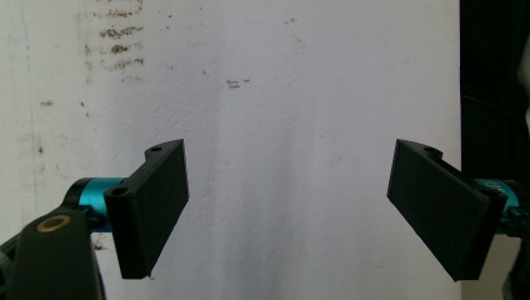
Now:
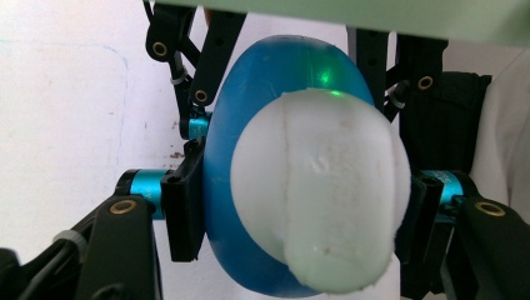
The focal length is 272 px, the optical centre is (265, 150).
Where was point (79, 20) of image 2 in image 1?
out of view
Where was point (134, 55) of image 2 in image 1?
out of view
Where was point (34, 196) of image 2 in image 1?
out of view
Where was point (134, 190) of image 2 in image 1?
on the gripper
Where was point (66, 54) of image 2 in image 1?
out of view
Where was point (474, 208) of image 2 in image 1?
on the gripper
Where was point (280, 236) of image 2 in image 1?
moved
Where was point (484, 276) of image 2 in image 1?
on the gripper
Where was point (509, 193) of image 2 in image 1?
out of view
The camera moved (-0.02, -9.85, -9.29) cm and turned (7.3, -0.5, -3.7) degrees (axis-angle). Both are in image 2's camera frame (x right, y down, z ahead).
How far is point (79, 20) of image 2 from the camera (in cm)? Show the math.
In image 1: out of view, so can't triangulate
Depth by eye ≈ 30.2 cm
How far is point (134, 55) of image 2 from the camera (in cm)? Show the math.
In image 1: out of view, so can't triangulate
Depth by eye ≈ 30.0 cm
